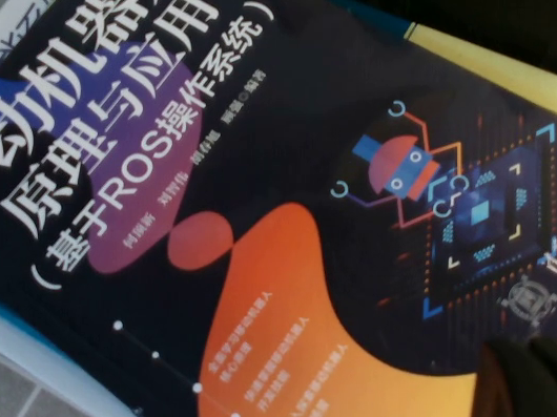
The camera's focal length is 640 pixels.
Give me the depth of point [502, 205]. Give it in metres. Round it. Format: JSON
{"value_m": 0.23}
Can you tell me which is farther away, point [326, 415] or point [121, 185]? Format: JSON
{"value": "point [121, 185]"}
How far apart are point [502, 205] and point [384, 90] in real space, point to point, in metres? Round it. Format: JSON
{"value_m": 0.06}
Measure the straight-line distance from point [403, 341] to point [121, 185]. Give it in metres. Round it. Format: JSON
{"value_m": 0.12}
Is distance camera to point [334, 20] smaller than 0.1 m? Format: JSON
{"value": false}
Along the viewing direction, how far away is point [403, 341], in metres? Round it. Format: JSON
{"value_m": 0.21}
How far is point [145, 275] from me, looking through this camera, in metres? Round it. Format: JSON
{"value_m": 0.23}
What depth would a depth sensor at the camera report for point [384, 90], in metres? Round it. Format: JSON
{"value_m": 0.25}
